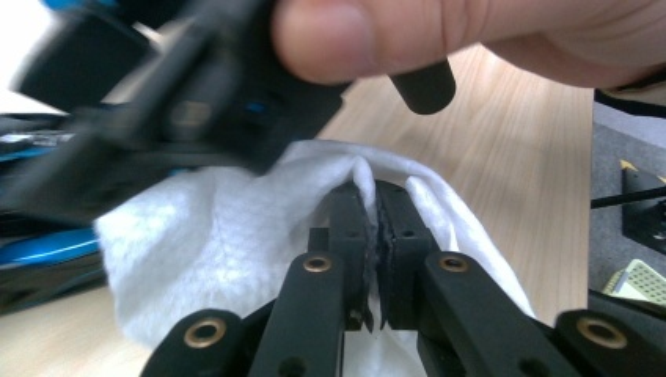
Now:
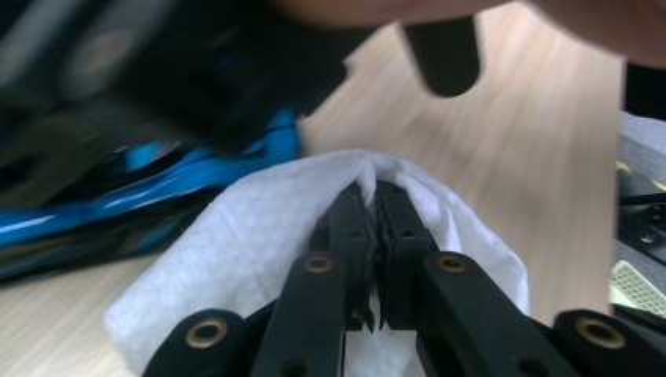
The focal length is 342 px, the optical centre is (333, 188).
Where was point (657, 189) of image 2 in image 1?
[663, 184]
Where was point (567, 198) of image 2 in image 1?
[547, 196]
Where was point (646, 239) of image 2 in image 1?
[658, 236]
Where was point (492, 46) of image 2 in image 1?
[474, 65]
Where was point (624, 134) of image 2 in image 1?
[626, 133]
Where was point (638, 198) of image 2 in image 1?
[646, 196]
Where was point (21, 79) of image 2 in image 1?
[132, 132]
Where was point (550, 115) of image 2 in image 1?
[529, 123]
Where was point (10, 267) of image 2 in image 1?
[89, 273]
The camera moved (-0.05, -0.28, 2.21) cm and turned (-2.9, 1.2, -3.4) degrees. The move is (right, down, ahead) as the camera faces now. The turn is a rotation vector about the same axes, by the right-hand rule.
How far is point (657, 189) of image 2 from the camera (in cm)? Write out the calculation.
Match in image 1: (663, 184)
Lens distortion: small
With the camera's turn undone = (663, 184) rotated by (2.9, -1.2, 3.4) degrees = (650, 186)
Disparity in x = 650 - 657 = -7 px, too small to triangulate
Depth ≈ 114.2 cm
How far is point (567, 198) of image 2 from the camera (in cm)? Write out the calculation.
Match in image 1: (547, 196)
Lens distortion: small
With the camera's turn undone = (547, 196) rotated by (2.9, -1.2, 3.4) degrees = (537, 191)
Disparity in x = 537 - 567 = -30 px
Pixels from centre = 537 - 333 = 204 px
Depth = (focal length · move right - pixels from centre · move ahead) / disparity = (342 · (-0.05) - 204 · 2.21) / (-30) = (-17.1 - 450.84) / (-30) = -467.94 / (-30) = 15.6 cm
